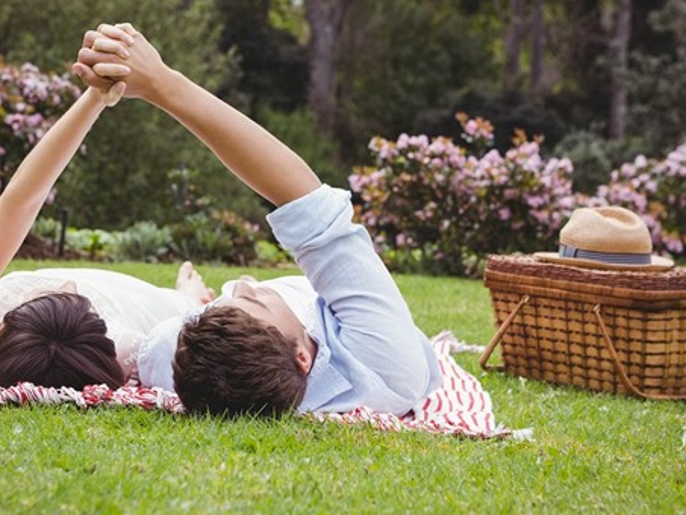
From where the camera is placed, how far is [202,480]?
8.28ft

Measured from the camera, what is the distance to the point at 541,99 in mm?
23234

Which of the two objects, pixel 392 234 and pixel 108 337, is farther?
pixel 392 234

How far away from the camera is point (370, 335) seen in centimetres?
350

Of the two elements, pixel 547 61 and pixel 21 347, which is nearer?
pixel 21 347

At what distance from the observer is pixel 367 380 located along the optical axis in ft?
11.6

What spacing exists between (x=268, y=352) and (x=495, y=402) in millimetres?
1459

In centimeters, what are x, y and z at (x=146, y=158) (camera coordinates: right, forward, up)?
(-303, 1429, 153)

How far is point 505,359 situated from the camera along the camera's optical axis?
16.8ft

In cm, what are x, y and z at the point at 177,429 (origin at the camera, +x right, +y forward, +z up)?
(-55, 312, -57)

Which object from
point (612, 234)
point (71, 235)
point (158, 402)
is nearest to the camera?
point (158, 402)

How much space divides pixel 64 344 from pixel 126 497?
133 cm

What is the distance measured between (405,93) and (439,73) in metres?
1.13

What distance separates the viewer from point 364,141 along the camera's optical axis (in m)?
23.4

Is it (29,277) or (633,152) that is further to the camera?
(633,152)

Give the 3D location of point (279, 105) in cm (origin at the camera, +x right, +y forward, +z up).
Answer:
(-150, 2196, 358)

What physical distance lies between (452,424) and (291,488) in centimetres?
119

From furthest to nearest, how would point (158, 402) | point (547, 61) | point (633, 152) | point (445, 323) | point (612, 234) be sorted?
point (547, 61)
point (633, 152)
point (445, 323)
point (612, 234)
point (158, 402)

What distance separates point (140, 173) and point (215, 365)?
430 inches

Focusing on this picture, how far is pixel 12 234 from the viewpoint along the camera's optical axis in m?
3.54

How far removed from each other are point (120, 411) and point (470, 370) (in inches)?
92.4

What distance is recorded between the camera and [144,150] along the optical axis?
14183 mm

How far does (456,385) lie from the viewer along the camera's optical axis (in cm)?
435
